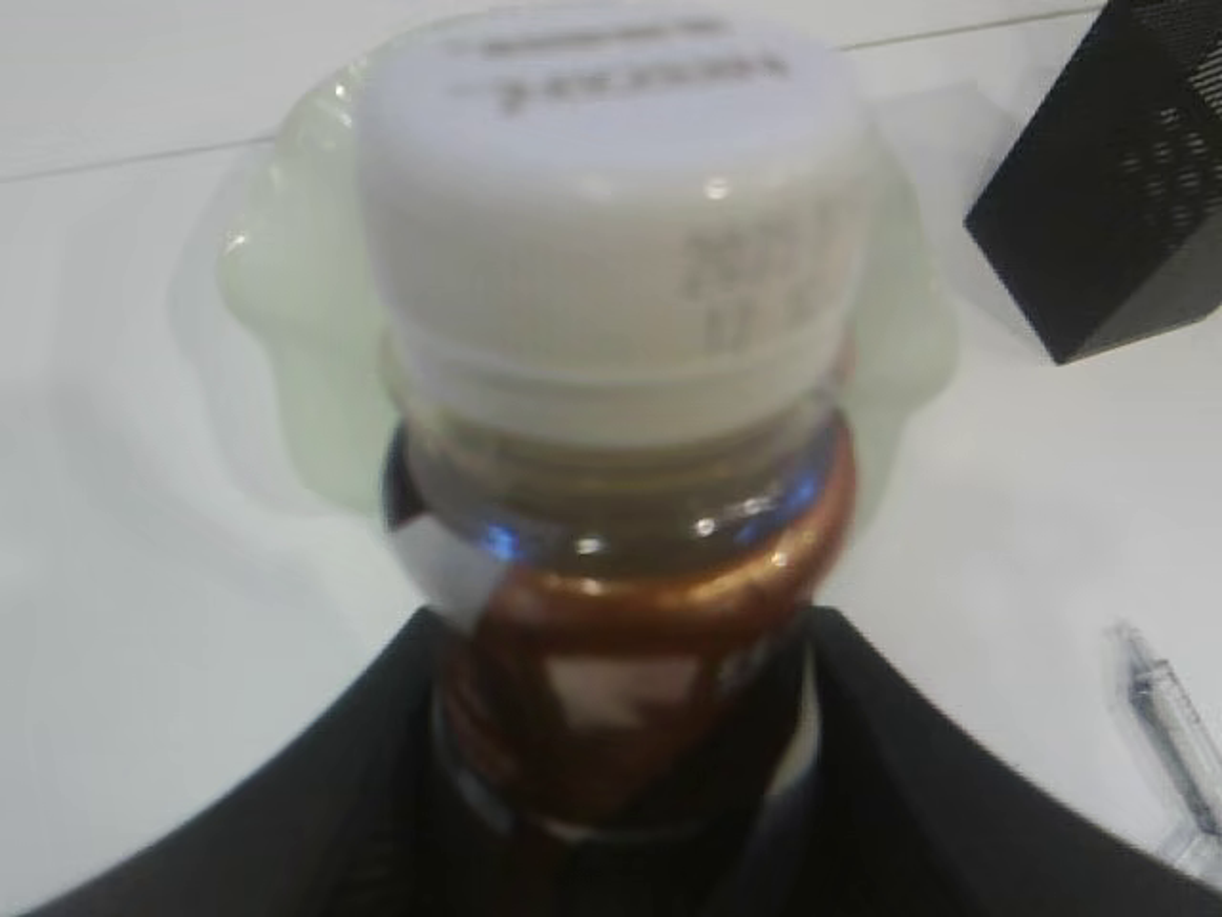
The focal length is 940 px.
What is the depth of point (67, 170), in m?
0.34
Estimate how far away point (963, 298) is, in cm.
36.2
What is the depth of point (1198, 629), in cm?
30.8
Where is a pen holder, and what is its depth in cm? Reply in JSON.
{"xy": [1096, 220], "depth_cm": 31.5}
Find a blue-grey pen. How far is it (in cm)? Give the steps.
Position in the image: (1159, 702)
Edges: (1152, 741), (1198, 717)
Span in the image = sqrt((1198 - 1152)**2 + (741 - 717)**2) = 52 px
Actual span ~ 1.5 cm
Distance = focal length * actual span / span in the image = 940 * 1.5 / 52 = 27.1 cm
